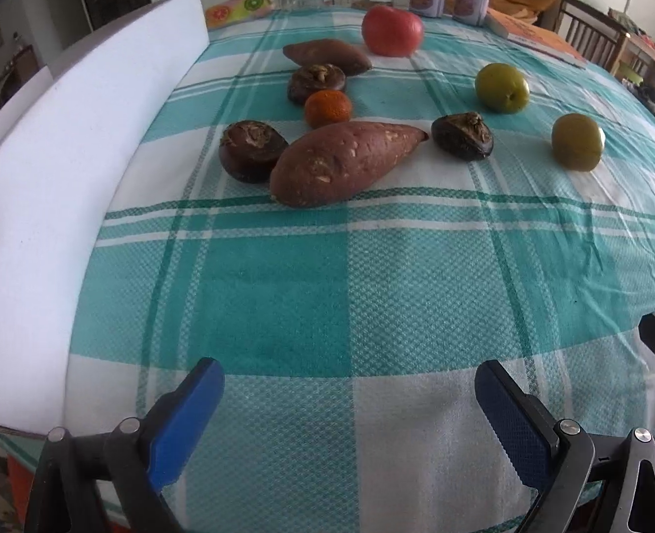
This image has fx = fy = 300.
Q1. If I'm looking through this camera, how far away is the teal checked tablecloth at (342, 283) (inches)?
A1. ~5in

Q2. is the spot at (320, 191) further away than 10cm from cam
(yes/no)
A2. yes

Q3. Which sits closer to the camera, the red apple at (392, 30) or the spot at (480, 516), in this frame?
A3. the spot at (480, 516)

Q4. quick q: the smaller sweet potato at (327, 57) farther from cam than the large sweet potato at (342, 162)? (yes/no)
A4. yes

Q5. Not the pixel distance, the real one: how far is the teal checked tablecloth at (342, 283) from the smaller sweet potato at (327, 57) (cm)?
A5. ~21cm

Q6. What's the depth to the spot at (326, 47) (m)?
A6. ~0.22m

